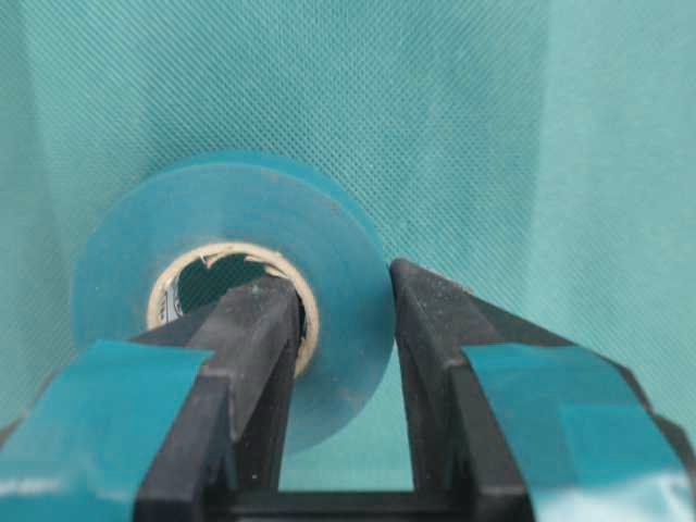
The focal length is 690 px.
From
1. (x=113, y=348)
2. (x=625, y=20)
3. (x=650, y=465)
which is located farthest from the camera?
(x=625, y=20)

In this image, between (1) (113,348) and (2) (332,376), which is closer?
(1) (113,348)

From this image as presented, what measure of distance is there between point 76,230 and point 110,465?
12.2cm

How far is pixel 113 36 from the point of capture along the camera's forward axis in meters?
0.170

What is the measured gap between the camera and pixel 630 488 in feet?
0.222

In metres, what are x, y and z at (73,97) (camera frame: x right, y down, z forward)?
(-0.066, -0.040, 0.174)

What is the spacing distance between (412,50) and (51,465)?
13.3 centimetres

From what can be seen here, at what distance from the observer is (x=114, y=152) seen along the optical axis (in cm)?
17.7

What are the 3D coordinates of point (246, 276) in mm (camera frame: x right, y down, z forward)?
(-22, 5, 168)

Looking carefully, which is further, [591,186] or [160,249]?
[591,186]

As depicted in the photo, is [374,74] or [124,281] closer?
[124,281]

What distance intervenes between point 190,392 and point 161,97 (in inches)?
4.14

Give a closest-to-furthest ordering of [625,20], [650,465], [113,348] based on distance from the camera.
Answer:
[650,465], [113,348], [625,20]

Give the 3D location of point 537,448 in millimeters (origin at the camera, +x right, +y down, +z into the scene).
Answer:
(22, 21, 75)

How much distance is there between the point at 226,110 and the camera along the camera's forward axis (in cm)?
17.5

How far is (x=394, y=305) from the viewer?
147mm

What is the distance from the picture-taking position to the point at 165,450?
76 mm

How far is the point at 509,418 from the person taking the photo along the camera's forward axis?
0.275 feet

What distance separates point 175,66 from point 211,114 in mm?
14

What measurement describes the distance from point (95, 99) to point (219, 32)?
3.6 cm

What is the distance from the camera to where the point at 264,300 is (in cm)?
12.9

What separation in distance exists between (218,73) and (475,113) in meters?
0.066

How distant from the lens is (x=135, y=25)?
16.9 centimetres
